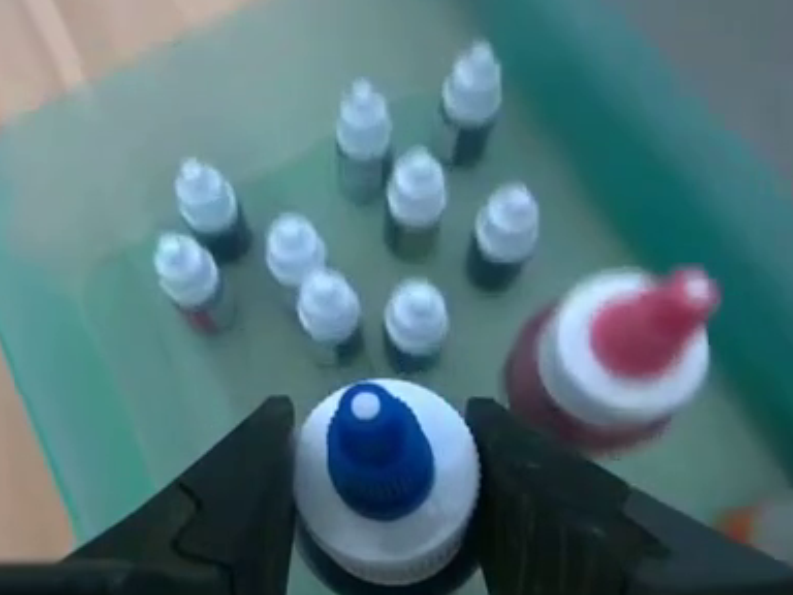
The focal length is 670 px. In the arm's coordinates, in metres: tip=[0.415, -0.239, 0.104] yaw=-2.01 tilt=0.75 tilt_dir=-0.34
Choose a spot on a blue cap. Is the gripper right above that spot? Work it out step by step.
Blue cap: pixel (378, 447)
Spot straight below the gripper: (373, 450)
Offset right in the image ≈ 0.000 m
Offset up in the image ≈ -0.005 m
Image right, in the arm's axes = (cos(yaw), sin(yaw)) = (cos(-2.01), sin(-2.01)) = (-0.425, -0.905)
Image up, in the arm's axes = (-sin(yaw), cos(yaw)) = (0.905, -0.425)
Move = offset right × image right + offset up × image up = 0.000 × (-0.425, -0.905) + (-0.005) × (0.905, -0.425) = (-0.005, 0.002) m
New position = tip + move = (0.415, -0.239) + (-0.005, 0.002) = (0.410, -0.237) m
Length of the move = √((-0.005)² + 0.002²) = 0.005 m
Lined up (within 0.02 m)? 0.005 < 0.02, so yes
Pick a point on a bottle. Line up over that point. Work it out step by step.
Bottle: pixel (608, 360)
Spot straight below the gripper: (373, 450)
Offset right in the image ≈ 0.042 m
Offset up in the image ≈ 0.017 m
Image right, in the arm's axes = (cos(yaw), sin(yaw)) = (cos(-2.01), sin(-2.01)) = (-0.425, -0.905)
Image up, in the arm's axes = (-sin(yaw), cos(yaw)) = (0.905, -0.425)
Move = offset right × image right + offset up × image up = 0.042 × (-0.425, -0.905) + 0.017 × (0.905, -0.425) = (-0.002, -0.045) m
New position = tip + move = (0.415, -0.239) + (-0.002, -0.045) = (0.413, -0.284) m
Length of the move = √((-0.002)² + (-0.045)²) = 0.045 m
Lined up to begin with (within 0.02 m)? 0.045 ≥ 0.02, so no
